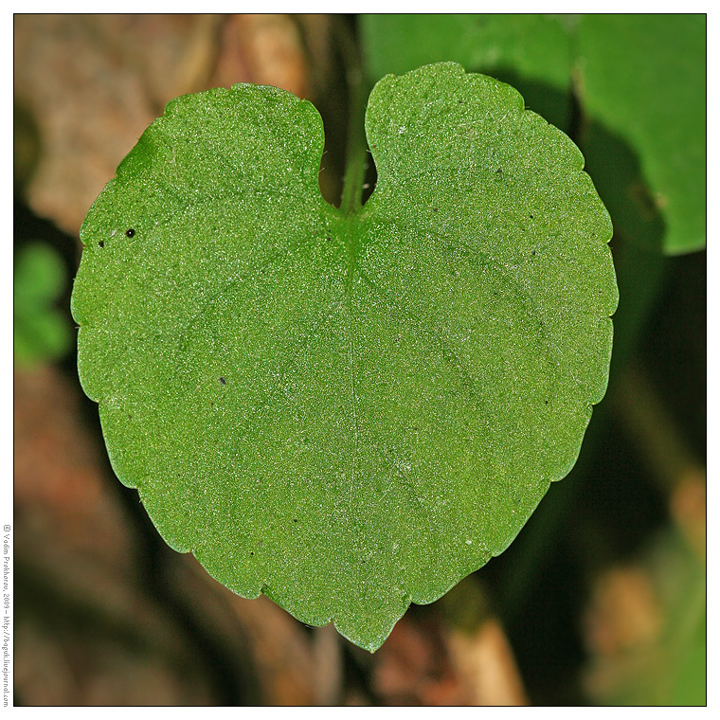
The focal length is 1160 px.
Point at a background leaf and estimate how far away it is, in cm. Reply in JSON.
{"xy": [653, 109], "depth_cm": 8.1}
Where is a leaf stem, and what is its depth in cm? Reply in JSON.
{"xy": [354, 125], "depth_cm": 8.1}
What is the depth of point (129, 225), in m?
0.065
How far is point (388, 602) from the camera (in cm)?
6.5
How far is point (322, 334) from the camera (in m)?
0.065
